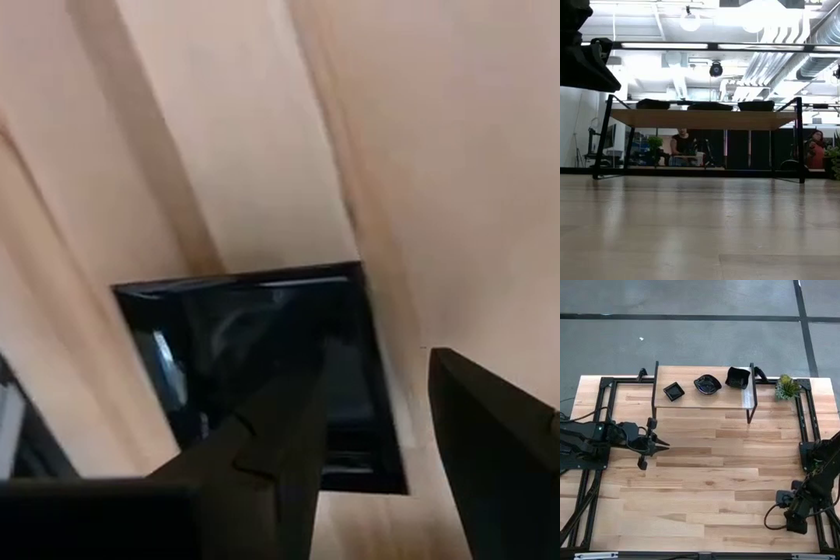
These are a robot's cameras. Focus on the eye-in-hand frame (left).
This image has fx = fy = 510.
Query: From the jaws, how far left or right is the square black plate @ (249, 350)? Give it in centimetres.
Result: Left by 3 centimetres
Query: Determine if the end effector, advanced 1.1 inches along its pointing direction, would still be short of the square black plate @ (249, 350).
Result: No
